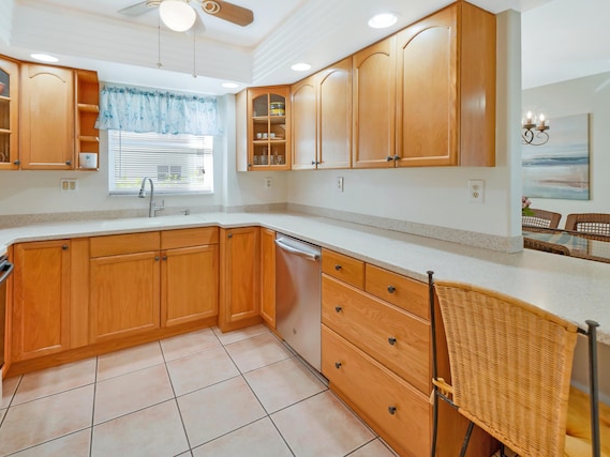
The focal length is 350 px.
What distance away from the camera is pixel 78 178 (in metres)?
2.81

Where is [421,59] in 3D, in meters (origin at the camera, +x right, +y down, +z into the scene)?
(0.59, -0.85, 1.77)

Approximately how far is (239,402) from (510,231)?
1.69 meters

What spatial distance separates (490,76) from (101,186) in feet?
9.43

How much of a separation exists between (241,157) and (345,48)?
56.2 inches

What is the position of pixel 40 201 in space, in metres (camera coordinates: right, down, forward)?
(-2.04, -0.21, 2.69)

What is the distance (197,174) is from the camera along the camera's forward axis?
3.36m

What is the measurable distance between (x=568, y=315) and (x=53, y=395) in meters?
2.51

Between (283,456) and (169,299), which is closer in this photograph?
(283,456)

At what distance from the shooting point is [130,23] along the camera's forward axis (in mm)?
2399

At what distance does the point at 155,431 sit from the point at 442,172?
6.80ft

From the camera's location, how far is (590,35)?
2724 millimetres

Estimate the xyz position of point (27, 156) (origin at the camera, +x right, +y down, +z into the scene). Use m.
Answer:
(-1.88, -0.49, 2.37)

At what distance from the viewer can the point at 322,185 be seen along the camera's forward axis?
314 centimetres

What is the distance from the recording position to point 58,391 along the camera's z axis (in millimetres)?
2048

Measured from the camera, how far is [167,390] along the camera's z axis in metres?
2.07

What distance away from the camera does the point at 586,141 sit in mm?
3756

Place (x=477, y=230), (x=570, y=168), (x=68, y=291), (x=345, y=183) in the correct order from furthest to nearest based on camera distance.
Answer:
1. (x=570, y=168)
2. (x=345, y=183)
3. (x=68, y=291)
4. (x=477, y=230)

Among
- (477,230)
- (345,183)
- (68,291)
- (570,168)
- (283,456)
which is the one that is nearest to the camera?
(283,456)

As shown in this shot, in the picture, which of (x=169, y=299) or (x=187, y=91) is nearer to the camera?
(x=169, y=299)

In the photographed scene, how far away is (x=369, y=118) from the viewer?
2120 millimetres

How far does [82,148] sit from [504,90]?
286 centimetres
